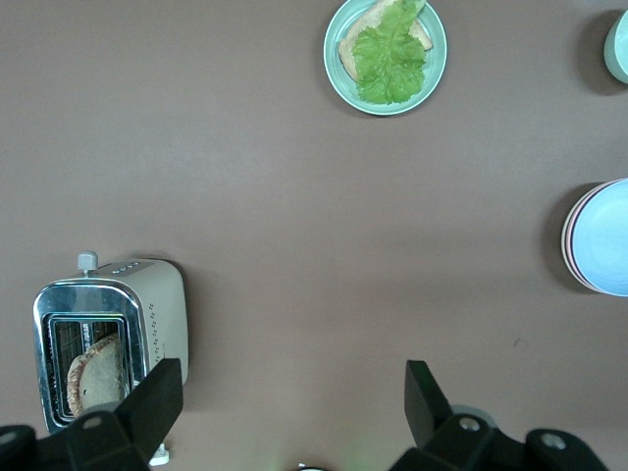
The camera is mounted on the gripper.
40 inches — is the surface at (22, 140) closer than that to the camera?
Yep
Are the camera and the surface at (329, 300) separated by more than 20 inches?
Yep
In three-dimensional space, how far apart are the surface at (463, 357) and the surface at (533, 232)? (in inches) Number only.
10.2
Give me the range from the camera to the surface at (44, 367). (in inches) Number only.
20.7
